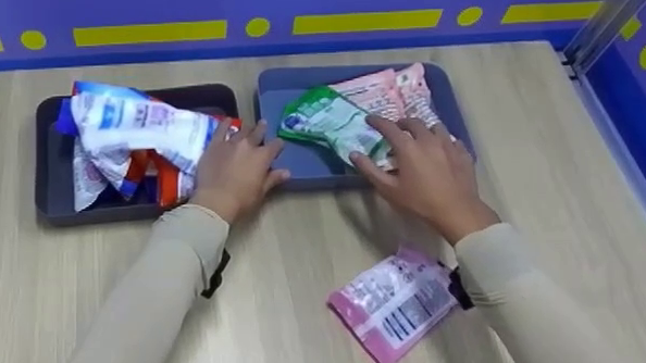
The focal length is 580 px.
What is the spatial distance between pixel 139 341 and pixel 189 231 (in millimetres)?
127

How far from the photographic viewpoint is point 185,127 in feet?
2.234

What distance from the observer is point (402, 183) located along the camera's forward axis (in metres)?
0.648

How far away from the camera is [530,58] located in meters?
0.976

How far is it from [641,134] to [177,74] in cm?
68.0

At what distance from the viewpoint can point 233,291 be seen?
677mm

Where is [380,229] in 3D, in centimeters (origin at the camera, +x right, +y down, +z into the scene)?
(6.9, 6.2, 76.4)

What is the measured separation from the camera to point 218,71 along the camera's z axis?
2.803 feet

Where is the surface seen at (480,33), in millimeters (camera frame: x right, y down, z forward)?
(230, -225, 960)

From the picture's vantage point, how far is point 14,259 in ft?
2.083

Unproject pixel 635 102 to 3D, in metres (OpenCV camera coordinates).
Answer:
(0.439, -0.114, 0.967)

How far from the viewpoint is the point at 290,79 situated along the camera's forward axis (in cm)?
84.7

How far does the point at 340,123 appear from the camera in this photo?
79.5cm

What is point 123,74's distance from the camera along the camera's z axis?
0.825 metres
